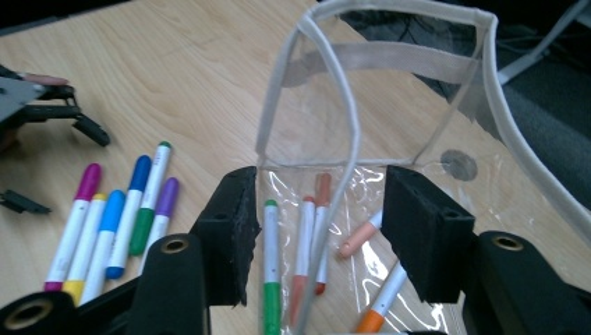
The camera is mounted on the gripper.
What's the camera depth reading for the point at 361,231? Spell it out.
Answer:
three hundred thirty-nine millimetres
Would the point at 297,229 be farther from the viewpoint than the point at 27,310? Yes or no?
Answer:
yes
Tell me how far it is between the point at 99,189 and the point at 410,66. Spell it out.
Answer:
three hundred forty-seven millimetres
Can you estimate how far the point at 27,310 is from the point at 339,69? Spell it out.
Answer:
one hundred sixty-seven millimetres
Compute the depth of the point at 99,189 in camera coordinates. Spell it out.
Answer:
three hundred thirty-four millimetres
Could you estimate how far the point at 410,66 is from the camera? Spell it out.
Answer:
two hundred seventy-five millimetres
